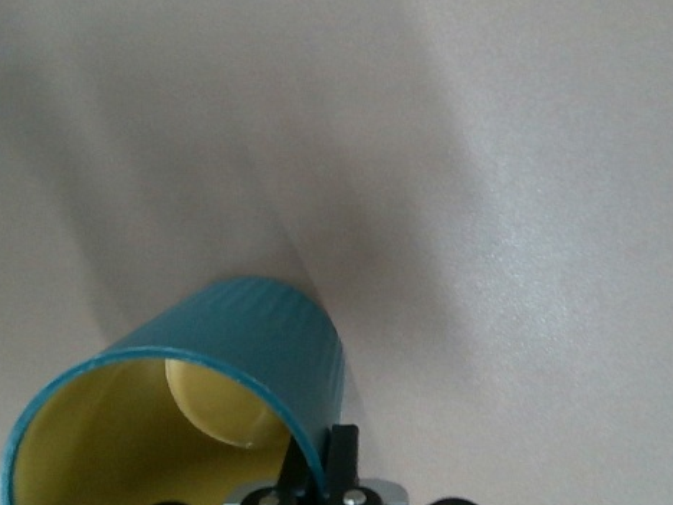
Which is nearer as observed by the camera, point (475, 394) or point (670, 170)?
point (670, 170)

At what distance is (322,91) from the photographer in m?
0.205

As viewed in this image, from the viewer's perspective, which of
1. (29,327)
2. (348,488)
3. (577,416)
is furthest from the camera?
(29,327)

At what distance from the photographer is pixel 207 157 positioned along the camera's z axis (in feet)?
0.706

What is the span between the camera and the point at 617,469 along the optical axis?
0.214 m

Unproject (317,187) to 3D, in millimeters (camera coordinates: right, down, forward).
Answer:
(-7, -24, 212)

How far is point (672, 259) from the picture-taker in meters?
0.198

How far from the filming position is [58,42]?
8.48 inches

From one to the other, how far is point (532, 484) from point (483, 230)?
0.345 feet

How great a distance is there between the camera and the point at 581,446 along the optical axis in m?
0.215

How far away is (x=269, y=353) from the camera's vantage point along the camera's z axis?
0.148 metres

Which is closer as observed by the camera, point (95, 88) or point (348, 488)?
point (348, 488)

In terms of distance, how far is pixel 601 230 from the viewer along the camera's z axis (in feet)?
0.655

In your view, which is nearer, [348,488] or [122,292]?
[348,488]

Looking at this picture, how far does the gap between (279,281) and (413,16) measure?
11.0 centimetres

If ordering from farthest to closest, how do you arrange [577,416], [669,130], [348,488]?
1. [577,416]
2. [669,130]
3. [348,488]

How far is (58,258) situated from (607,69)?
0.730 ft

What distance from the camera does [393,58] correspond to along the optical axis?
0.200m

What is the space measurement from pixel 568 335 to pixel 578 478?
6.0cm

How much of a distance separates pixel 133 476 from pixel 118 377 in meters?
0.033

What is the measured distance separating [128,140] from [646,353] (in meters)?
0.214

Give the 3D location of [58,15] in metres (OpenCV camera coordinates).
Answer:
(-0.105, -0.090, 0.214)

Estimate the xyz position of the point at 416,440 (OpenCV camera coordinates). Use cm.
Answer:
(3.2, 7.6, 22.3)
